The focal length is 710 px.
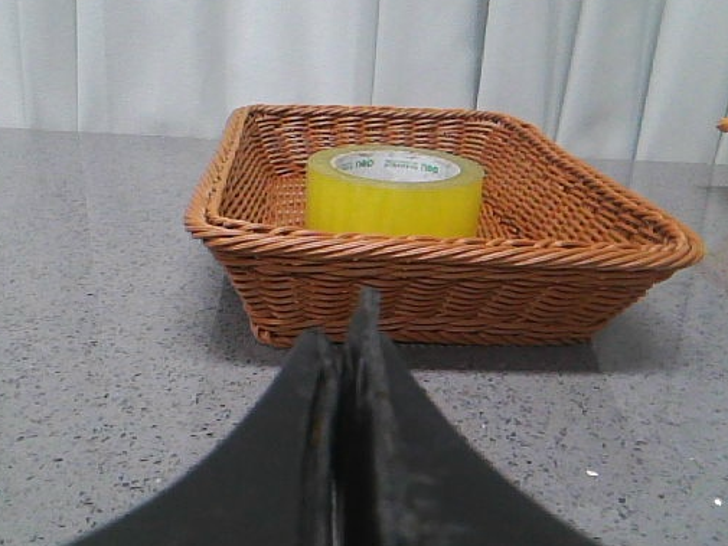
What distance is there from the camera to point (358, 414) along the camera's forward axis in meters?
0.099

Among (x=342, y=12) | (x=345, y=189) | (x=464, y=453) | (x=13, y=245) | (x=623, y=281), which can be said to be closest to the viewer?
(x=464, y=453)

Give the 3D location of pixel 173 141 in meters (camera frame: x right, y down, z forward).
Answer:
(-0.204, -0.140, 0.746)

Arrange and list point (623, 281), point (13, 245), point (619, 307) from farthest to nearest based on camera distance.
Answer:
1. point (13, 245)
2. point (619, 307)
3. point (623, 281)

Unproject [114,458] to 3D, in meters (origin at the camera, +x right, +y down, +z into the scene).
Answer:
(-0.091, 0.068, 0.264)

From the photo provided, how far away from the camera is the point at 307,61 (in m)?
0.747

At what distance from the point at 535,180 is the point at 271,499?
0.456 meters

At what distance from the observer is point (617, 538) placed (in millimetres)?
245

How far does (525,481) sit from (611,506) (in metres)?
0.030

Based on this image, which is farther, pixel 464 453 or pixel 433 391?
pixel 433 391

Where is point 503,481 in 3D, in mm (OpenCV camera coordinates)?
(15, 22, 77)

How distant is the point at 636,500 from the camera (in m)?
0.263

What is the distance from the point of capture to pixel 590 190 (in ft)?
1.413

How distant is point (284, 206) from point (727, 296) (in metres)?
0.301

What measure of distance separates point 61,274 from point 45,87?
0.414 metres

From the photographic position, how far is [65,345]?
0.337 m

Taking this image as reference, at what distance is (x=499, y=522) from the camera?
68 millimetres

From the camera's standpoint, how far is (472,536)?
0.212ft

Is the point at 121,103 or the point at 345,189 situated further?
the point at 121,103

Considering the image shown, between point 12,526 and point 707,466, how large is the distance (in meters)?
0.251

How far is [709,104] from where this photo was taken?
79.1cm

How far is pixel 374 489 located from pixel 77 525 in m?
0.190

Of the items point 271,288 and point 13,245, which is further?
point 13,245
